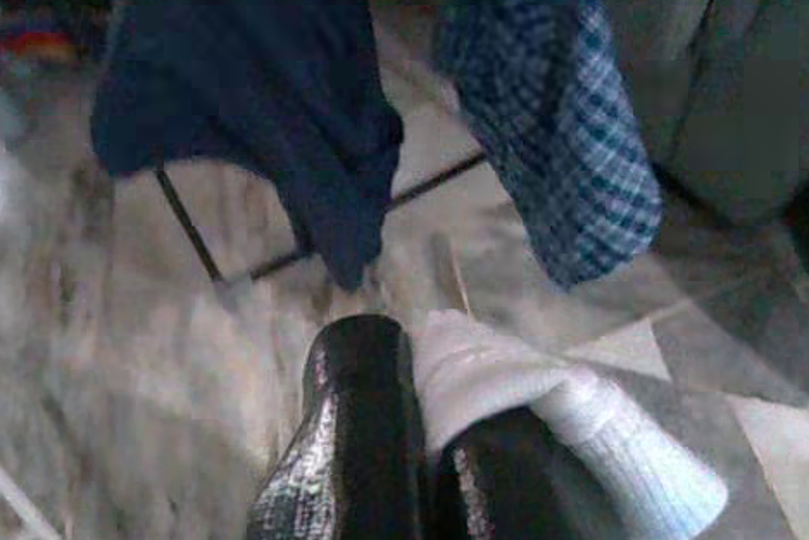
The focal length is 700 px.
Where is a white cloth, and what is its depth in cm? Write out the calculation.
Pixel: (566, 421)
Opposite edges: (414, 369), (724, 508)
Apparent size = √((724 − 414)² + (508 − 369)²) = 340 px
Real size ≈ 3.5 cm
Depth = focal length × real size ÷ apparent size = 700 × 3.5 ÷ 340 = 7.2 cm
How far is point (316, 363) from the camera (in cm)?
8.0
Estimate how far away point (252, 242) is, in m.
1.061
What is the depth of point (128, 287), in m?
1.060
